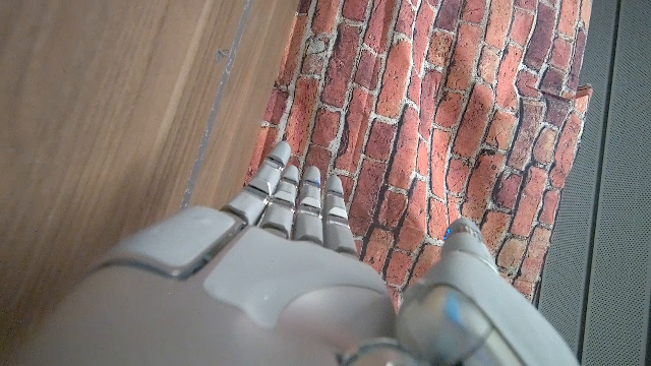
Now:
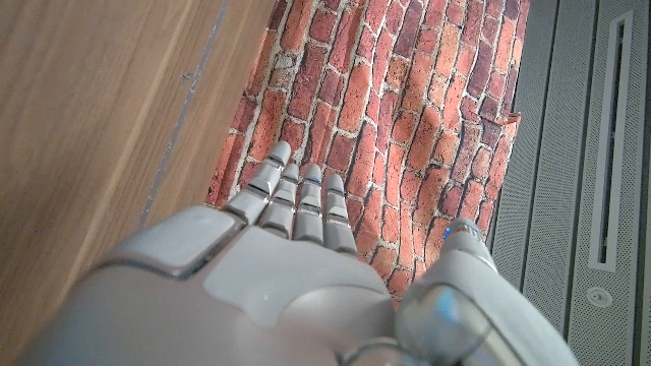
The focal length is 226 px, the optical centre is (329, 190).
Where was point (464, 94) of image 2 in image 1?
[520, 67]
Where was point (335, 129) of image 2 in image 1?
[373, 116]
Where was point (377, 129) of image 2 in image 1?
[420, 113]
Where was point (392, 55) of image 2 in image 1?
[433, 30]
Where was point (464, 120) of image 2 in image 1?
[522, 97]
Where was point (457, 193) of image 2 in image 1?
[515, 182]
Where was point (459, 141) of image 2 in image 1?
[517, 122]
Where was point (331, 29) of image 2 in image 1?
[365, 6]
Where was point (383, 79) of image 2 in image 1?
[424, 58]
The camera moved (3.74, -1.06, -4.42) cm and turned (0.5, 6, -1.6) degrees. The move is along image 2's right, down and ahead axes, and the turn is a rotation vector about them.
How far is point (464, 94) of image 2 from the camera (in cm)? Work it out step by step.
Match in image 1: (520, 67)
Lens distortion: small, but non-square pixels can throw off triangulation
Estimated depth ≈ 73.1 cm
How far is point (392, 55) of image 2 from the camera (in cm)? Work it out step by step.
Match in image 1: (433, 30)
Lens distortion: small, but non-square pixels can throw off triangulation
Estimated depth ≈ 69.9 cm
